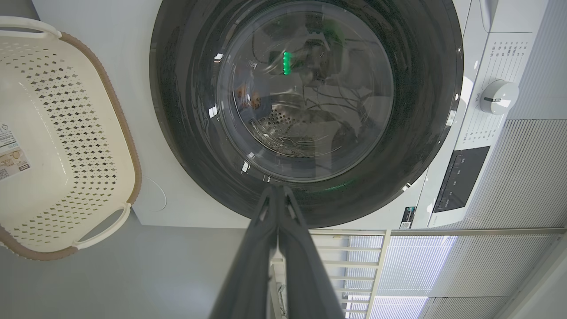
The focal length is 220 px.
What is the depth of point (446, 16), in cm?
24.2
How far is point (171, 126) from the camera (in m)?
0.34
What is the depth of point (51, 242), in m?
0.27
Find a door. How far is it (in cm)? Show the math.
Location: (177, 133)
Endpoints: (156, 114), (449, 114)
Span in the image = 449 - 156 = 293 px
Physical span ≈ 42.9 cm
Distance = focal length * physical span / span in the image = 220 * 42.9 / 293 = 32.2 cm
